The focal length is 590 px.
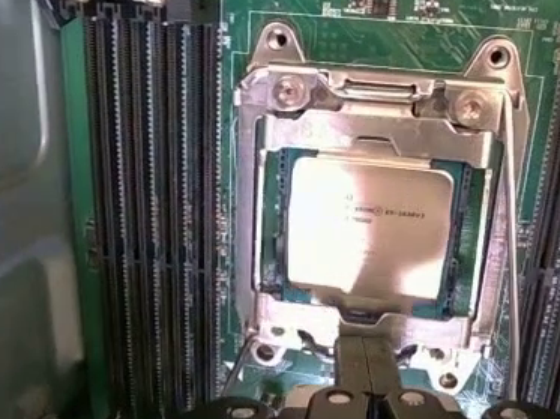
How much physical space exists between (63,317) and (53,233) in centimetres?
3.2

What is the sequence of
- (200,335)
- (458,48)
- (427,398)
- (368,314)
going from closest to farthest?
1. (427,398)
2. (458,48)
3. (368,314)
4. (200,335)

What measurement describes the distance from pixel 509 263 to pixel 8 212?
13.8 centimetres

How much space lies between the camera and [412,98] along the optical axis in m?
0.147

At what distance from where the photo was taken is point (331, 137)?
15.4 cm

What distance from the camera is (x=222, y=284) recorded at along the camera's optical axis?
0.185 m

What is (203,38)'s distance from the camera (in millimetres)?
159

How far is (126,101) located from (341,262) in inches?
2.98

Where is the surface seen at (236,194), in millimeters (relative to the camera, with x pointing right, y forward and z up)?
(-12, 174, 4)

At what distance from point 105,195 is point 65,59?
4.1 centimetres

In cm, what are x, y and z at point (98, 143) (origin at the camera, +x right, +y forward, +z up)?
(-5.3, 17.4, 1.9)

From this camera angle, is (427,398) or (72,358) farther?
(72,358)

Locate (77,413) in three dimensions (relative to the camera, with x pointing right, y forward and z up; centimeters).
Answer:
(-7.0, 21.1, -7.1)

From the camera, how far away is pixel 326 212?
16.1 centimetres

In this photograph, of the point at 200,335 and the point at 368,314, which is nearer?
the point at 368,314

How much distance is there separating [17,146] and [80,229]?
0.118 feet

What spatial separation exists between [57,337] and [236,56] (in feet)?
0.366

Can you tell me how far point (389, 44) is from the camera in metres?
0.151

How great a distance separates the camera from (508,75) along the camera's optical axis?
5.70 inches

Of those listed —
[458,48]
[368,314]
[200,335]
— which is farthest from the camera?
[200,335]

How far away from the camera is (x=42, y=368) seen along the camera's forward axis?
0.195 metres

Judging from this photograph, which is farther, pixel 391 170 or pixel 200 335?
pixel 200 335

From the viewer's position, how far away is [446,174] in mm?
150
